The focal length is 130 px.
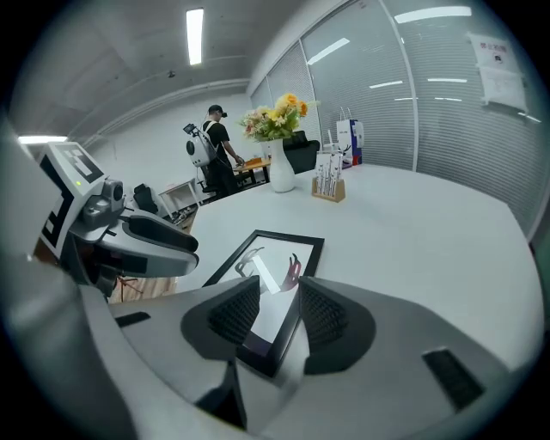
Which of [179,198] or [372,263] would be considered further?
[179,198]

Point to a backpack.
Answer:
[199,151]

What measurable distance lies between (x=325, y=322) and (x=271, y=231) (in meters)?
0.228

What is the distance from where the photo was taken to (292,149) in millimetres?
1267

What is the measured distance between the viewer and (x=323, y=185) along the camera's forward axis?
0.379 m

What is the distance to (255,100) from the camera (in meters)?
2.518

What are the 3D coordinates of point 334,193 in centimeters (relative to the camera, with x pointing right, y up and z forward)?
(16.6, 6.4, 35.4)

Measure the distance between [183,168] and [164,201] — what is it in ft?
3.244

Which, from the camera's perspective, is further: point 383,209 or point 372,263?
point 383,209

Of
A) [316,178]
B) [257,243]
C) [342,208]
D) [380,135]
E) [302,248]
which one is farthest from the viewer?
[380,135]

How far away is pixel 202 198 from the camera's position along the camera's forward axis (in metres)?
3.170

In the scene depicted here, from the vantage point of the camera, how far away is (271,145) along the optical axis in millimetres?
437

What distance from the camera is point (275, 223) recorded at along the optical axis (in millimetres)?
323

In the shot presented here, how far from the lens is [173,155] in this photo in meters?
2.560

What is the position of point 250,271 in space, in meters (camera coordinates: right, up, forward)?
(-0.042, -0.088, 0.192)

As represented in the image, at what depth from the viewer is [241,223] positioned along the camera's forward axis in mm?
357

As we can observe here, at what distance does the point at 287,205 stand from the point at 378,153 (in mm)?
1147

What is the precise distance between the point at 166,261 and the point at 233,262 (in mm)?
128
